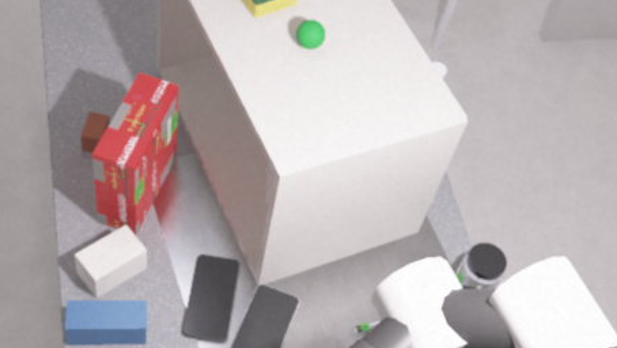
Q: I need the actual distance from point (241, 229) to the block @ (94, 131), not the on-screen one.
A: distance from point (241, 229) to the block @ (94, 131) is roughly 0.29 metres
Q: Is the ball @ (310, 34) set back farther from the camera than the block @ (94, 131)?
A: no
Q: Which sits further from the lens, point (207, 53) or point (286, 320)?
A: Between point (286, 320) and point (207, 53), the object deeper in the scene is point (207, 53).
Q: Compute the depth of the box @ (136, 152) in camera coordinates.
A: The range from the camera to the box @ (136, 152) is 1.36 metres.
